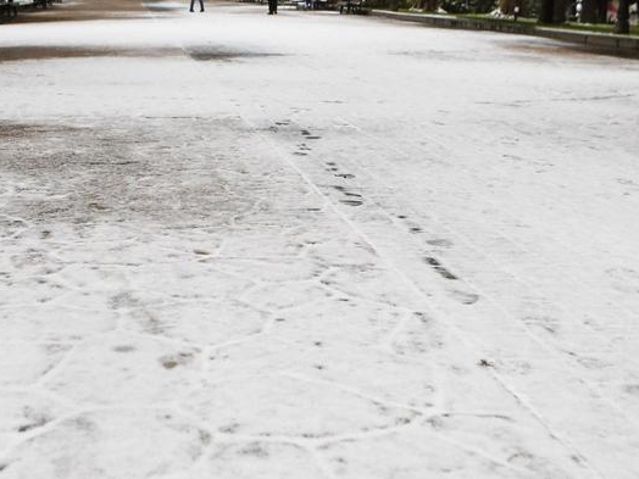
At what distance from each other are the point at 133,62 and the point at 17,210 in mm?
9852

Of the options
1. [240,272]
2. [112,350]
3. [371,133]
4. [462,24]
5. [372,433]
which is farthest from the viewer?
[462,24]

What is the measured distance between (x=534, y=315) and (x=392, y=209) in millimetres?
1715

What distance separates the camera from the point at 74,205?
512cm

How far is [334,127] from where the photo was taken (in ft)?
26.6

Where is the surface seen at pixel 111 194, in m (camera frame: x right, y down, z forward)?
(-1.10, -0.24, 5.40)

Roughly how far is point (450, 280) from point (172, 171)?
8.48ft

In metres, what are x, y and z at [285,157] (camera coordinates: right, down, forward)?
(-0.22, -0.52, 6.59)

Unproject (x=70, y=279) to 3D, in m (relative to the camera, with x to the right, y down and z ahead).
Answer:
(-0.94, 0.15, 3.82)

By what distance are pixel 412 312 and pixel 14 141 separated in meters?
4.45

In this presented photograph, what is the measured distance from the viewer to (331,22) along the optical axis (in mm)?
29280

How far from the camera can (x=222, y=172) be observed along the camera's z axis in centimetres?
605

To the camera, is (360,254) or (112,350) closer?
(112,350)

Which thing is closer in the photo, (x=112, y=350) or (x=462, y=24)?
(x=112, y=350)

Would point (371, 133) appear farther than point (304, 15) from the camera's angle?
No

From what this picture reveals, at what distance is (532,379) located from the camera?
2975 mm

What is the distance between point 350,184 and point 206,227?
131cm

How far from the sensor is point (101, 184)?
565 cm

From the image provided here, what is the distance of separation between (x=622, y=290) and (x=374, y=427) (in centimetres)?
161

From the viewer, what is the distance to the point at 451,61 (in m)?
15.2

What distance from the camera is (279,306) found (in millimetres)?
3559

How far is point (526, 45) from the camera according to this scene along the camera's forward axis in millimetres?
19558

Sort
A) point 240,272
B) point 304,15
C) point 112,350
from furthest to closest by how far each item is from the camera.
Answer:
point 304,15 → point 240,272 → point 112,350
